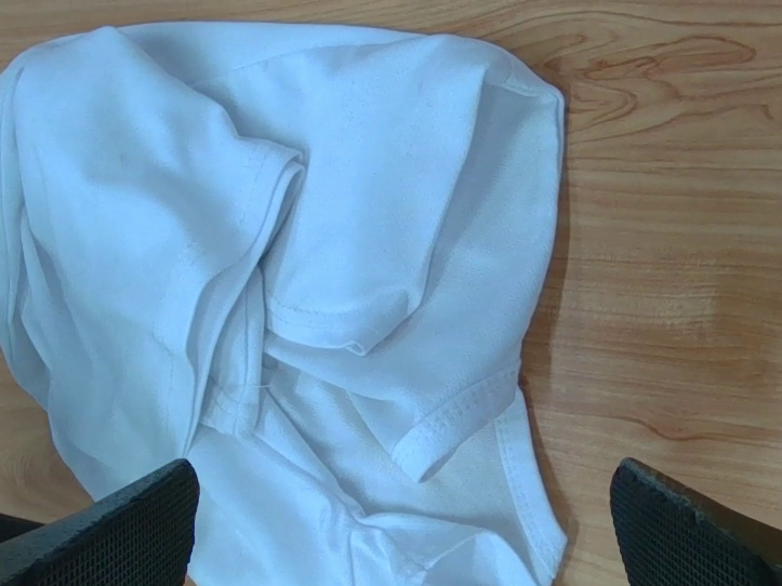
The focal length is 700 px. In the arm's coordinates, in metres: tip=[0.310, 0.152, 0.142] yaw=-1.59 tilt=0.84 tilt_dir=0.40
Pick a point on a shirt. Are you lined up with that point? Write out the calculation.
Shirt: at (264, 244)
Where the gripper would land if lowered vertically: (551, 391)
Error right in the image ≈ -0.108 m
Error up in the image ≈ 0.057 m
Image right, in the arm's axes = (cos(yaw), sin(yaw)) = (cos(-1.59), sin(-1.59)) = (-0.019, -1.000)
Image up, in the arm's axes = (-sin(yaw), cos(yaw)) = (1.000, -0.019)
Move = error right × image right + error up × image up = -0.108 × (-0.019, -1.000) + 0.057 × (1.000, -0.019) = (0.059, 0.107) m
Goal = tip + move = (0.310, 0.152) + (0.059, 0.107) = (0.369, 0.259) m
Length of the move = √(0.059² + 0.107²) = 0.122 m
Lined up (within 0.02 m)? 0.122 ≥ 0.02, so no
